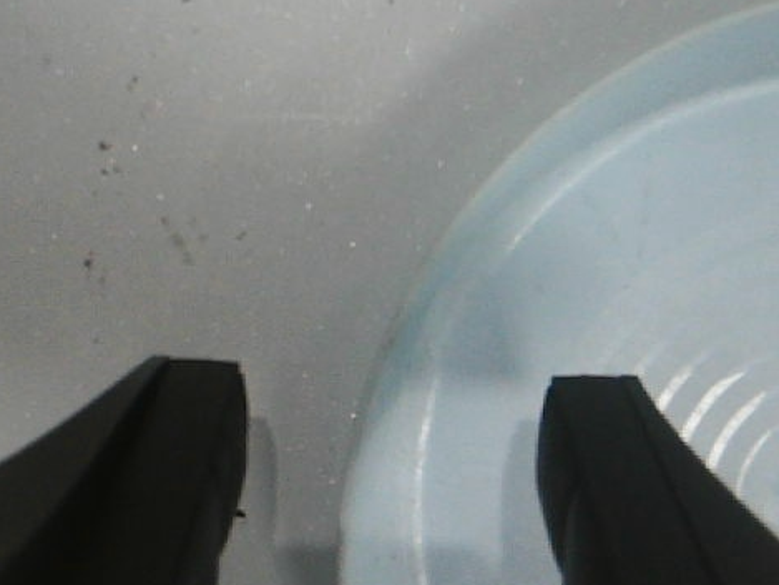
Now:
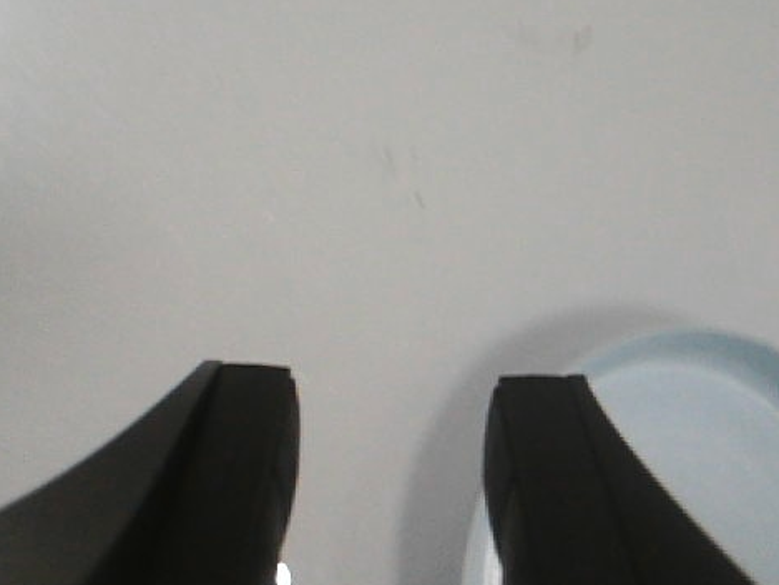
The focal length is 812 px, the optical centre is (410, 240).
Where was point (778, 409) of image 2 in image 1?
out of view
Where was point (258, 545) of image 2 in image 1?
on the gripper
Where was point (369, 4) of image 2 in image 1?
out of view
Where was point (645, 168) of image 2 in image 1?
out of view
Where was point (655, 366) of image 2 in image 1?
out of view
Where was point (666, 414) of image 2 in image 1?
out of view
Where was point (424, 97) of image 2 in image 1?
out of view
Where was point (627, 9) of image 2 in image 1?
out of view
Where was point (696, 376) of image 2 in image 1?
out of view
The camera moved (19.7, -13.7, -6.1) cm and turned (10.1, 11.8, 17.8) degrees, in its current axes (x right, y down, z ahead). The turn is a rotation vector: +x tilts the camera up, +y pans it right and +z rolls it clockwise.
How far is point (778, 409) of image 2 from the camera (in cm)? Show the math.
In image 1: out of view, so can't triangulate
Depth ≈ 32.4 cm
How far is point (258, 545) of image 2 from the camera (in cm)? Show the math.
In image 1: it moves with the camera, so can't triangulate
Depth ≈ 8.2 cm
